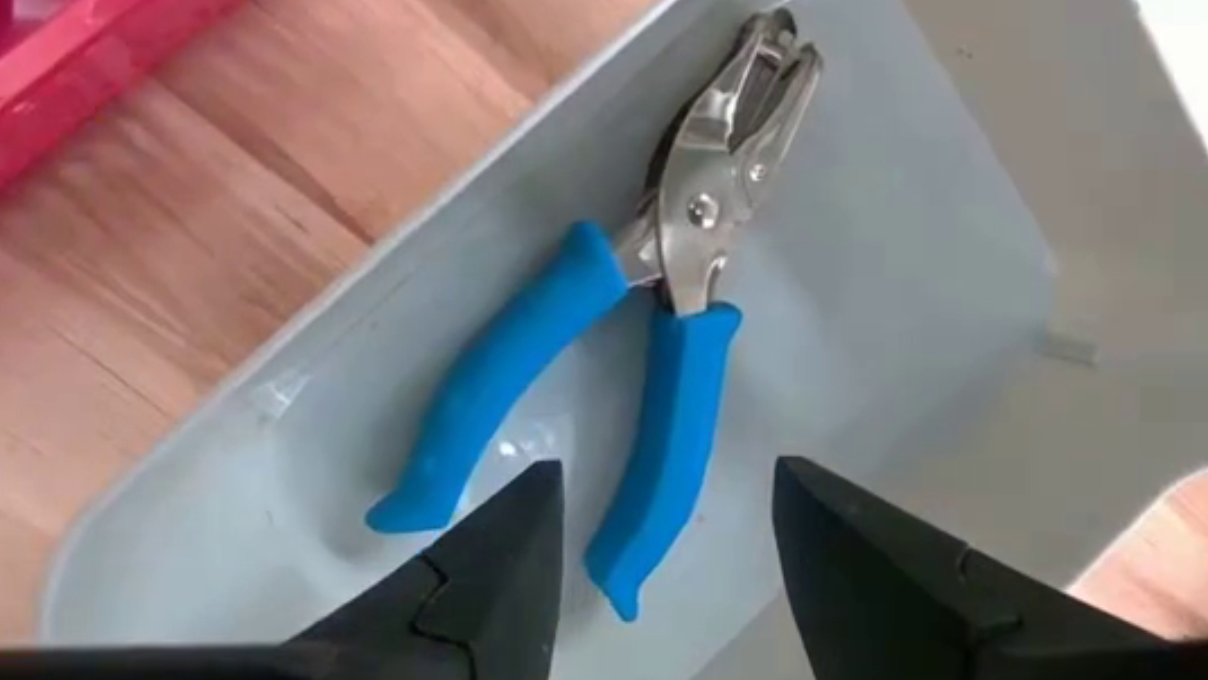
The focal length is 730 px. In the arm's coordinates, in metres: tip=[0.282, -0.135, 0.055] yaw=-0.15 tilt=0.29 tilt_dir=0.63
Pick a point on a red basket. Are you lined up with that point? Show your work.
Red basket: at (25, 100)
Spot straight below the gripper: (598, 399)
Error right in the image: about -0.096 m
Error up in the image: about 0.058 m
Image right, in the arm's axes = (cos(yaw), sin(yaw)) = (cos(-0.15), sin(-0.15)) = (0.989, -0.149)
Image up, in the arm's axes = (-sin(yaw), cos(yaw)) = (0.149, 0.989)
Move = error right * image right + error up * image up = -0.096 * (0.989, -0.149) + 0.058 * (0.149, 0.989) = (-0.086, 0.072) m
Goal = tip + move = (0.282, -0.135) + (-0.086, 0.072) = (0.196, -0.063) m
Length of the move = sqrt((-0.086)^2 + 0.072^2) = 0.112 m
Lined up (within 0.02 m)? 0.112 >= 0.02, so no
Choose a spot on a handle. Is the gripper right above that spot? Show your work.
Handle: at (653, 504)
Spot straight below the gripper: (598, 399)
Error right in the image: about 0.010 m
Error up in the image: about -0.021 m
Image right, in the arm's axes = (cos(yaw), sin(yaw)) = (cos(-0.15), sin(-0.15)) = (0.989, -0.149)
Image up, in the arm's axes = (-sin(yaw), cos(yaw)) = (0.149, 0.989)
Move = error right * image right + error up * image up = 0.010 * (0.989, -0.149) + (-0.021) * (0.149, 0.989) = (0.007, -0.022) m
Goal = tip + move = (0.282, -0.135) + (0.007, -0.022) = (0.289, -0.157) m
Length of the move = sqrt(0.007^2 + (-0.022)^2) = 0.023 m
Lined up (within 0.02 m)? 0.023 >= 0.02, so no
